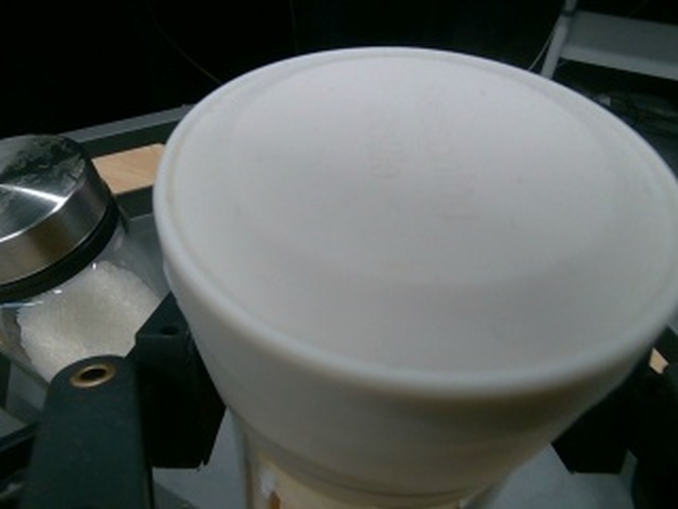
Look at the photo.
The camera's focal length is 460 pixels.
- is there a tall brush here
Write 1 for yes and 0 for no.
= 0
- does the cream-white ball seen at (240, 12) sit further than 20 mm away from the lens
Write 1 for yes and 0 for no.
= not in this picture
- Tell me if the point at (664, 442) is beyond 26 mm from the camera. Write 1 for yes and 0 for no.
= 1
- Where in the image do you see a white-capped jar, and how far from the camera (in millimetres)?
= (422, 264), 51 mm
